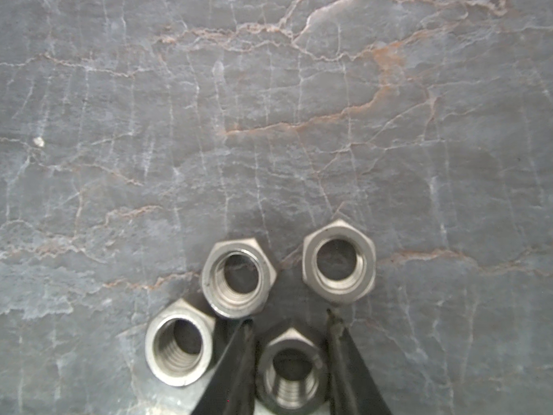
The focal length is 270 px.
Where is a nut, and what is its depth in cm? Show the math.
Pixel: (344, 290)
Opposite edges: (302, 260), (375, 262)
Apparent size = √((375 − 302)² + (262 − 260)²) = 73 px
Actual size ≈ 2.3 cm
Depth = focal length × actual size ÷ apparent size = 270 × 2.3 ÷ 73 = 8.5 cm
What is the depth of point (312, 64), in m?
0.11
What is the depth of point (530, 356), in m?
0.09
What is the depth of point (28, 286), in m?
0.11
